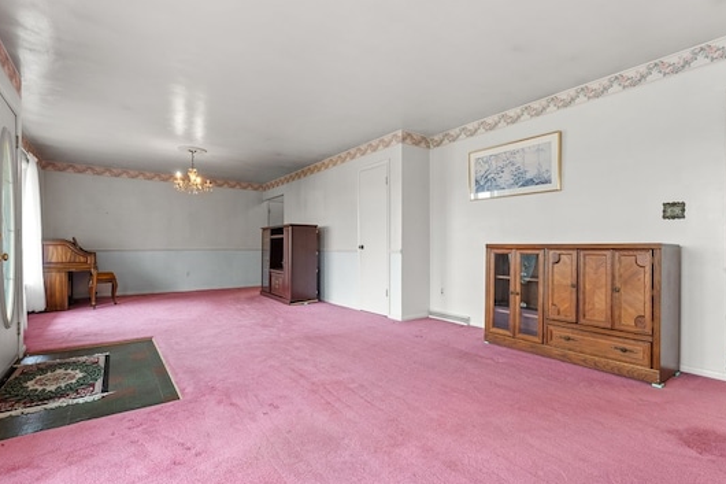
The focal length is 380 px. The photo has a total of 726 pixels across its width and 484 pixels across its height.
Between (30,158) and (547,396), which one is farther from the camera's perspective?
(30,158)

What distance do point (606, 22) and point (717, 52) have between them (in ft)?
3.42

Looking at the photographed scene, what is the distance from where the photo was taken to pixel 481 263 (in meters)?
4.69

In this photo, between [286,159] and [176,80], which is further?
[286,159]

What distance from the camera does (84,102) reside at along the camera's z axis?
4.17 metres

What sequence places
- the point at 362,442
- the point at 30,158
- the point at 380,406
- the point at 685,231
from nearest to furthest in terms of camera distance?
the point at 362,442 → the point at 380,406 → the point at 685,231 → the point at 30,158

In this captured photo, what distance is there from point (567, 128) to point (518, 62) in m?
1.02

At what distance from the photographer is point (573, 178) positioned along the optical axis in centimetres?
381

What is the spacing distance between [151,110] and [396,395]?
4.15 m

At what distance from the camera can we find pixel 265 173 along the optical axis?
816 cm

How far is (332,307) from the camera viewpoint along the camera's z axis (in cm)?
630

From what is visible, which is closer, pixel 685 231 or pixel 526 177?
pixel 685 231

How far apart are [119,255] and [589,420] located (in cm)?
856

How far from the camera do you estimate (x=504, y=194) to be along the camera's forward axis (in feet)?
14.5

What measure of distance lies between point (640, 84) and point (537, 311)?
217 cm

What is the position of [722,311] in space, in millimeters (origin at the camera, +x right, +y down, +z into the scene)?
(2774, 545, 2916)

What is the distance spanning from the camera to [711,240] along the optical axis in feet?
9.72

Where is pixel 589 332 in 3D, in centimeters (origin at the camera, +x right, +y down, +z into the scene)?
(190, 76, 315)

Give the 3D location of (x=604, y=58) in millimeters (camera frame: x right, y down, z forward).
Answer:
(2002, -1515, 3206)

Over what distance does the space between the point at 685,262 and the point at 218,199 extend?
27.8 ft

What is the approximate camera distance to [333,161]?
21.7 feet

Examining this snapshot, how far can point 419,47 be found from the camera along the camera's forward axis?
3029 millimetres

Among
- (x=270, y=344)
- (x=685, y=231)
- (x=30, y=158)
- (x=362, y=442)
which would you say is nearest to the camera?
(x=362, y=442)
